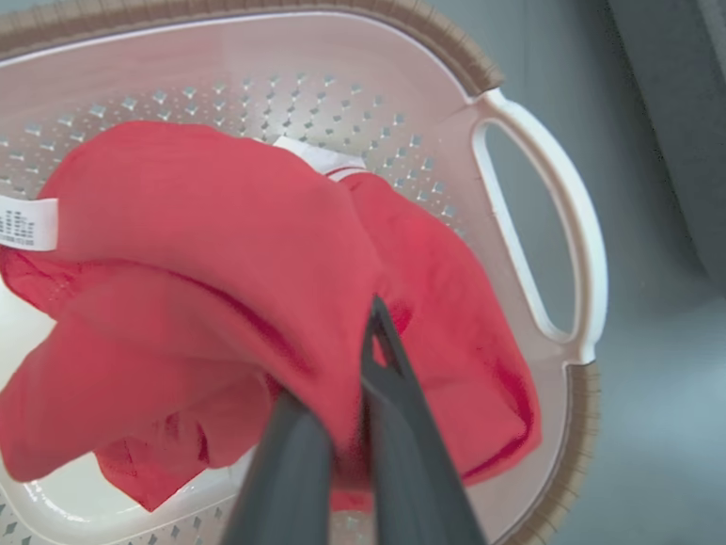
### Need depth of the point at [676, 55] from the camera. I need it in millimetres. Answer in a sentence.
The point at [676, 55] sits 299 mm from the camera.

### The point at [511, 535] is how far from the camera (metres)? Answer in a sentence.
The z-distance from the camera to the point at [511, 535] is 0.17 m.

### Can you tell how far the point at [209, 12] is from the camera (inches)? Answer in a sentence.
Along the camera's viewing axis, the point at [209, 12] is 6 in out.

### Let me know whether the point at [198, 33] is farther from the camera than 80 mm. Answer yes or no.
yes

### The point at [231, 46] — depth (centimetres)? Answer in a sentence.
Seen from the camera, the point at [231, 46] lies at a depth of 18 cm.

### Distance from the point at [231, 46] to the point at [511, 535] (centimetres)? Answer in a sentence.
The vector from the point at [511, 535] to the point at [231, 46] has a length of 22 cm.

